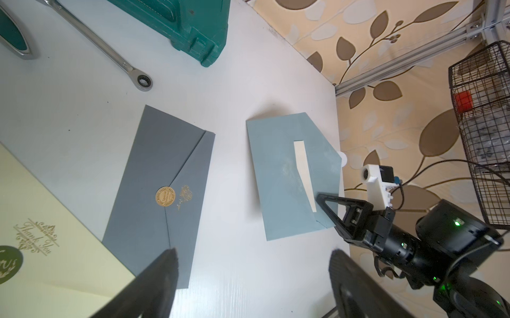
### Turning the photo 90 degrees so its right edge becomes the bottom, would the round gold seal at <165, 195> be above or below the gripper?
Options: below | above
above

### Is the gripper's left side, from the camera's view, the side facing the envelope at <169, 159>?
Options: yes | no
yes

